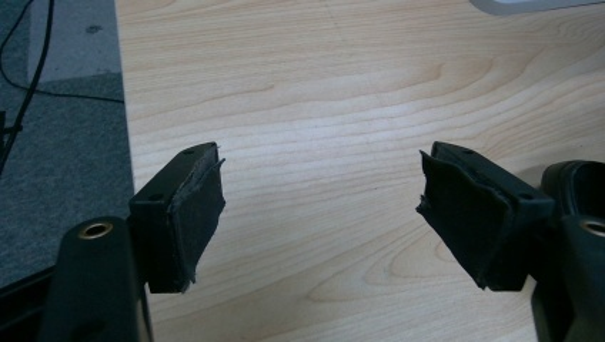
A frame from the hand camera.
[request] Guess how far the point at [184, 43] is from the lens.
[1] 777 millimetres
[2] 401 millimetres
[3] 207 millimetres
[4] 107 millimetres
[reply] 3
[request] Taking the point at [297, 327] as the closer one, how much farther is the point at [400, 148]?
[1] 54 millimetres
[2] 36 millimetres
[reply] 1
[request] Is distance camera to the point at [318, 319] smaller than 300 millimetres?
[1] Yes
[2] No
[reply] 1
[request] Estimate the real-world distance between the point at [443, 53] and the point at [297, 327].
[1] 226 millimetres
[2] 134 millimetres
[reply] 1
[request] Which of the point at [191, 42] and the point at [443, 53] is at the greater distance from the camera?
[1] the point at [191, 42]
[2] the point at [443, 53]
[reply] 2
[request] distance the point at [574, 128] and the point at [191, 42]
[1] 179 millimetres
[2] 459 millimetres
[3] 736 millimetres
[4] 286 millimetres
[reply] 4
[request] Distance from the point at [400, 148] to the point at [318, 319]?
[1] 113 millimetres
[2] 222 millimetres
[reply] 1
